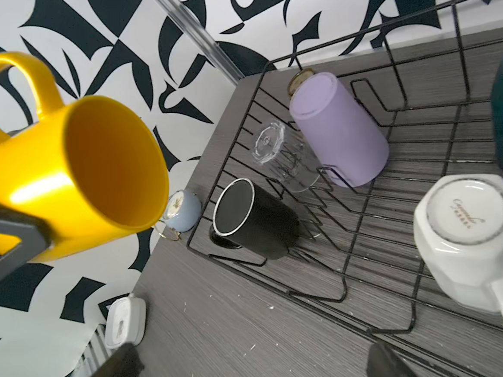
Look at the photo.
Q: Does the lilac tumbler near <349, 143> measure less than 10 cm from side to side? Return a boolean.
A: True
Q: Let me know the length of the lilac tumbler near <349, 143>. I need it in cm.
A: 14.6
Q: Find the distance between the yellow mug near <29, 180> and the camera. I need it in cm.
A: 15.1
